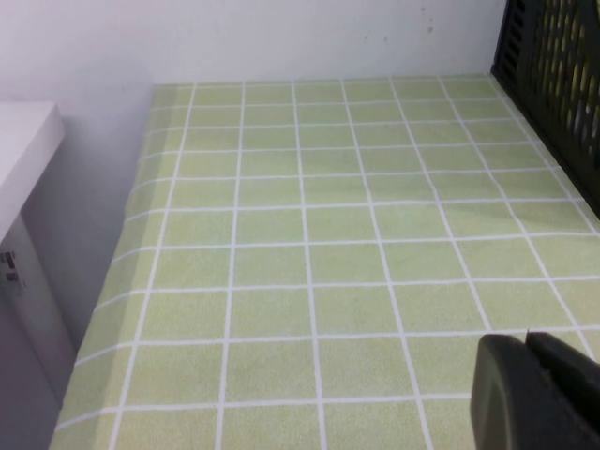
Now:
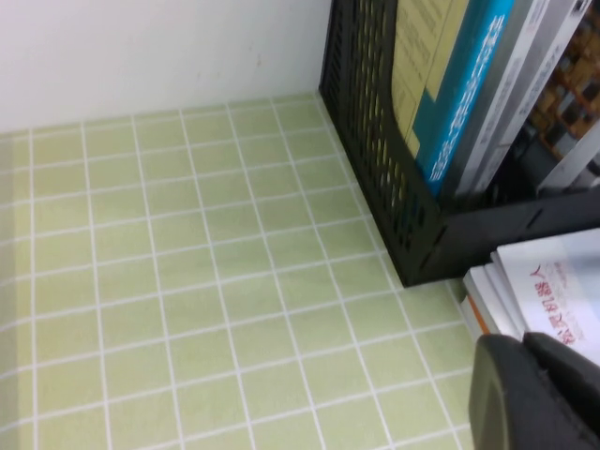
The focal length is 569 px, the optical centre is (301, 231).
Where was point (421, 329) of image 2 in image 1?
out of view
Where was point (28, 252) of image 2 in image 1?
[174, 163]
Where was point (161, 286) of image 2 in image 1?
[306, 201]
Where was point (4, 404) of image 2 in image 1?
[119, 276]
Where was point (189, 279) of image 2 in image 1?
[338, 199]
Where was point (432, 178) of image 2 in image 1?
out of view
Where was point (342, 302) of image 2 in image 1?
[527, 237]
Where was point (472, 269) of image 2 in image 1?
out of view
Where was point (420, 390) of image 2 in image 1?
out of view
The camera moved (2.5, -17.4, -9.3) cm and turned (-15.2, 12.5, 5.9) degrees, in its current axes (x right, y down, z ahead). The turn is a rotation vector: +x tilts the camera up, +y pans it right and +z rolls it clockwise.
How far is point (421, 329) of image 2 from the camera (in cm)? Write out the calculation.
Same point in image 1: out of view, so can't triangulate
Depth ≈ 48.3 cm
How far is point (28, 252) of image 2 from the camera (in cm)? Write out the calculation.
Same point in image 1: (174, 163)
Lens distortion: small
Corrected for the turn = (174, 163) rotated by (15.2, -12.5, -5.9) degrees = (3, 11)
Parallax in y = 11 - 252 = -241 px
Pixels from centre = 11 - 231 = -220 px
Depth = (focal length * move down - pixels from centre * move ahead) / parallax = (569 * (-17.4) - (-220) * (-9.3)) / (-241) = (-9900.6 - 2046) / (-241) = -11946.6 / (-241) = 49.6 cm
